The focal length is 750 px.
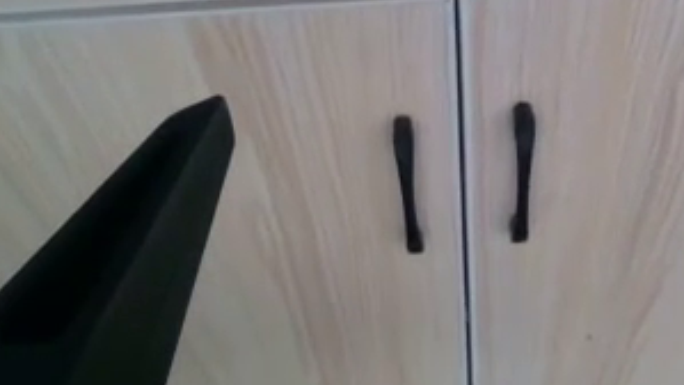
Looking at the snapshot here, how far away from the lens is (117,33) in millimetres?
410

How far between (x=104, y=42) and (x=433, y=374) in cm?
48.2

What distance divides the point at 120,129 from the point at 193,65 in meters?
0.070

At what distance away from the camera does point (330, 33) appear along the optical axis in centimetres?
41.0

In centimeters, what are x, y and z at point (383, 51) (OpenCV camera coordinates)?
(2.4, -7.9, 42.1)

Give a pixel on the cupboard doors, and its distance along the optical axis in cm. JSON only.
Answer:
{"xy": [659, 264], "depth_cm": 61.0}

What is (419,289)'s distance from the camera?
626mm

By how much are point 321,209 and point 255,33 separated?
0.162m

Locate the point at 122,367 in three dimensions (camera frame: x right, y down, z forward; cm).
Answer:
(-2.3, 1.9, 8.8)

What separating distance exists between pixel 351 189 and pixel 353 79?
0.336ft

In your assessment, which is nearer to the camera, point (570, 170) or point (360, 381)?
point (570, 170)

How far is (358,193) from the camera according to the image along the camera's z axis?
1.708ft

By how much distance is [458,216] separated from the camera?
1.790 ft

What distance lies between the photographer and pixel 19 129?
469 millimetres

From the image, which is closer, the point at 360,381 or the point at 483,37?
the point at 483,37

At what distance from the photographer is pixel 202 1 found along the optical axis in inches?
15.51

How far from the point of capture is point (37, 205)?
1.736 feet

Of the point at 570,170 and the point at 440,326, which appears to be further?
the point at 440,326
